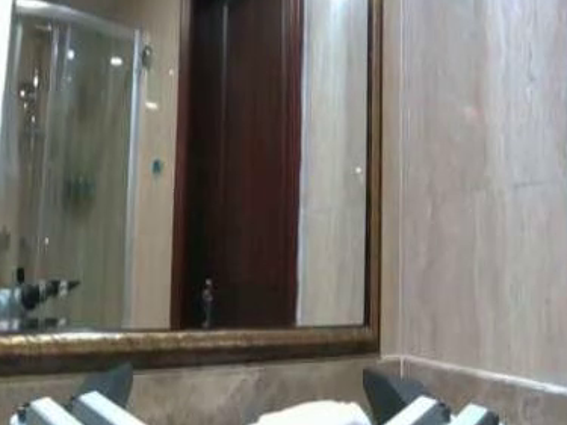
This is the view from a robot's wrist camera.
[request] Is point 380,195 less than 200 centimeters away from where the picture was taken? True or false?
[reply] true
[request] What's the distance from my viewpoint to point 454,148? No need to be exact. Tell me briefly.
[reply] The z-distance from the camera to point 454,148 is 110 centimeters.
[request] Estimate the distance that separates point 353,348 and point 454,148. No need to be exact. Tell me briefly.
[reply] Point 454,148 lies at a distance from point 353,348 of about 39 centimeters.
